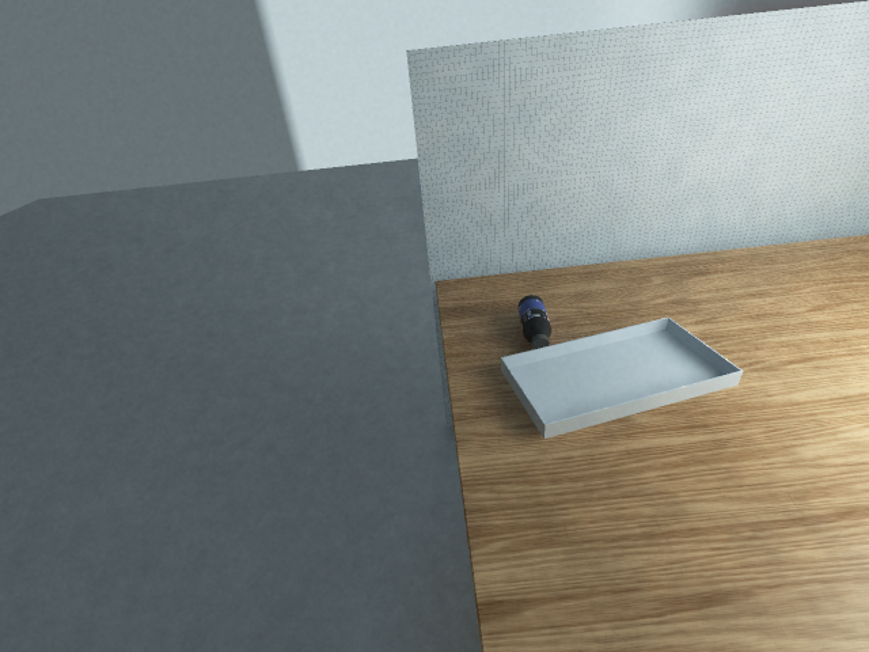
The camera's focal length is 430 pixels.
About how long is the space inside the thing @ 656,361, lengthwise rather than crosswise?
12.7in
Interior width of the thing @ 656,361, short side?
6.3in
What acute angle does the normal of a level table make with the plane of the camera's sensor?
34°
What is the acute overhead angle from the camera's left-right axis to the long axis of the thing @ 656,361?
15°
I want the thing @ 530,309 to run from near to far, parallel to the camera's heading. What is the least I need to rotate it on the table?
6°
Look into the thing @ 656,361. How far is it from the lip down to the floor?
1.0in
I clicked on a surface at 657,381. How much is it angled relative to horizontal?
0°
